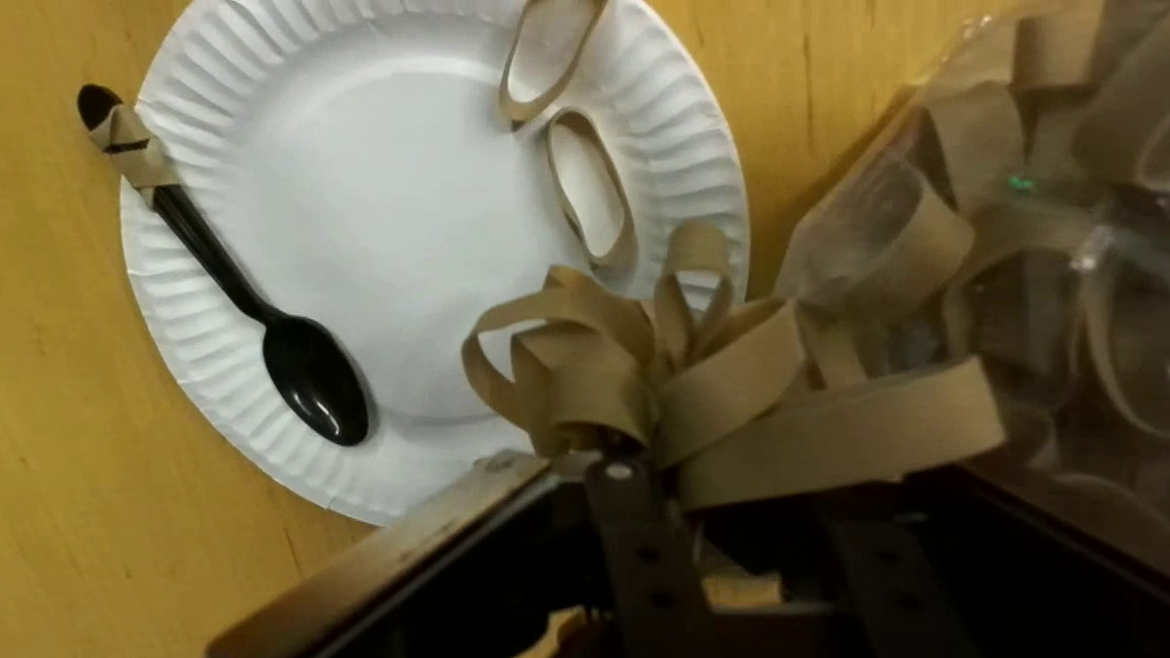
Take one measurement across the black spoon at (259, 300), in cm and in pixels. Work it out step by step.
Physical size ≈ 15.4 cm
Edge pixels: (102, 86), (362, 440)
Apparent size = √((362 − 102)² + (440 − 86)²) = 439 px
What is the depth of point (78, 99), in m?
0.257
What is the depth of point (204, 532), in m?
0.340
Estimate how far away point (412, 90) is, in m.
0.251
